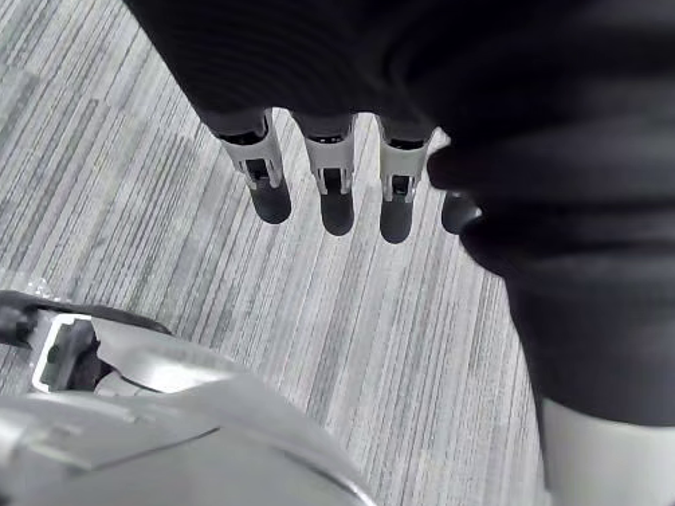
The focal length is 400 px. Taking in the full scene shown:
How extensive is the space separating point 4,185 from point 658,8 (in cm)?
65.8

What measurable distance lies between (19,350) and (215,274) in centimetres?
23.0

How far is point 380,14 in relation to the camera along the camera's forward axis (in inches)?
2.31

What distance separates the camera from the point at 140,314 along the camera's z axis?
1.831ft

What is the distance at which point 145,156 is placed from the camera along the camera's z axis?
590 mm

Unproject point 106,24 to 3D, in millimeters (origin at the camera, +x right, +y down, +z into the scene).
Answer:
(-306, -305, 601)

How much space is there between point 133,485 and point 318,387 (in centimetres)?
46.6

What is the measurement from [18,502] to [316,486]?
12.5 cm

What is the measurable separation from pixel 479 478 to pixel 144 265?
638 millimetres

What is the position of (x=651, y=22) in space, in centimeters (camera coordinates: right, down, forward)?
(3.3, -2.4, 4.0)

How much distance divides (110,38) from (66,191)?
8.62 inches

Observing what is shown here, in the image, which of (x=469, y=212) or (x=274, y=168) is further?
(x=274, y=168)

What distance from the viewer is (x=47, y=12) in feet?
1.907

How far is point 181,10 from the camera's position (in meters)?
0.071

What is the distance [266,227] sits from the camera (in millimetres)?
625

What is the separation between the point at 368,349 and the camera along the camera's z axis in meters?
0.649

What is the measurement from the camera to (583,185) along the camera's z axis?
0.156 ft

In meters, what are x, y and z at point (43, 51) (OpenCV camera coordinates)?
(-0.369, -0.254, 0.573)

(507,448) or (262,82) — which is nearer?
(262,82)

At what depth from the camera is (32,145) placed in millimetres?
554

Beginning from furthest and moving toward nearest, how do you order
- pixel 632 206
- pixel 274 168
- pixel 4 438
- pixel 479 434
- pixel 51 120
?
pixel 479 434 → pixel 51 120 → pixel 4 438 → pixel 274 168 → pixel 632 206

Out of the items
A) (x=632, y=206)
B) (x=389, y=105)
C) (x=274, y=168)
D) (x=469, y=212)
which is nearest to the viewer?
(x=632, y=206)

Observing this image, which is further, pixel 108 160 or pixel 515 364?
pixel 515 364
